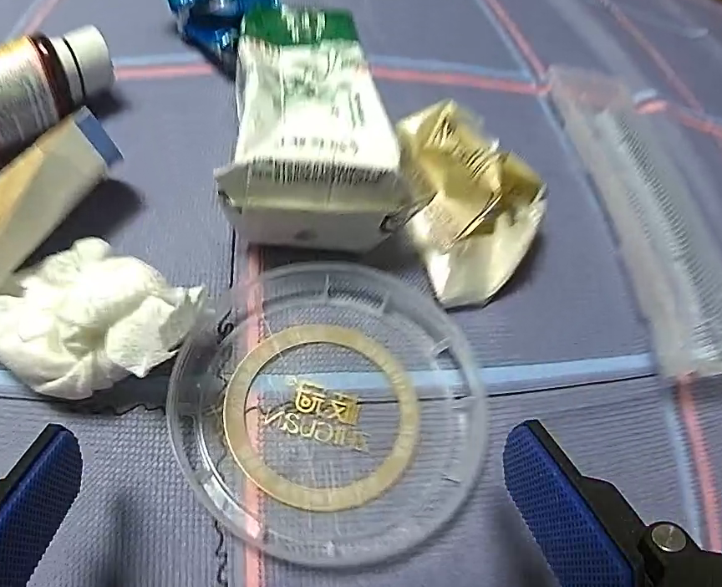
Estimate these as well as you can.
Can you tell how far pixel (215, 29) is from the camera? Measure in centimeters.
~22.4 centimeters
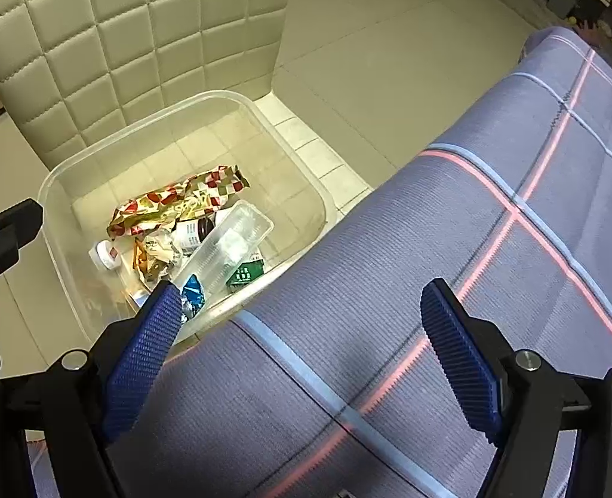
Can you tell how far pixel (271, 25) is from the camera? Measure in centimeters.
~44.1 centimeters
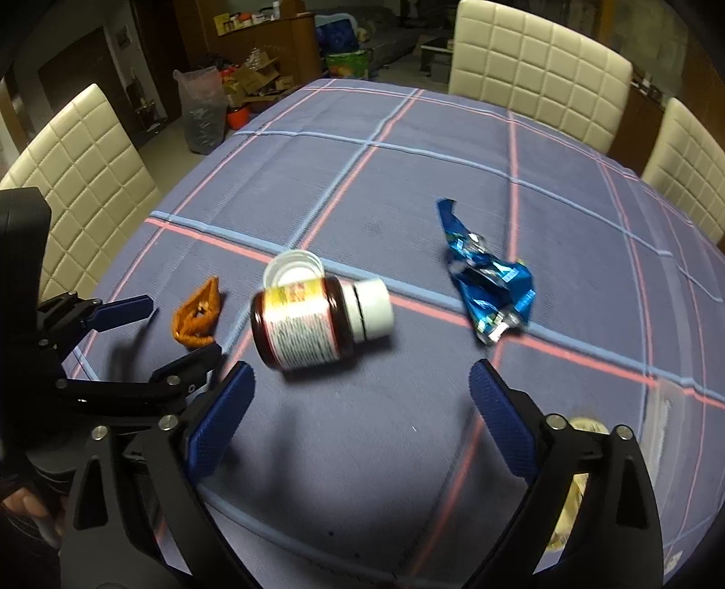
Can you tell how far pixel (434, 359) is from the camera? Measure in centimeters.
~15.5 centimeters
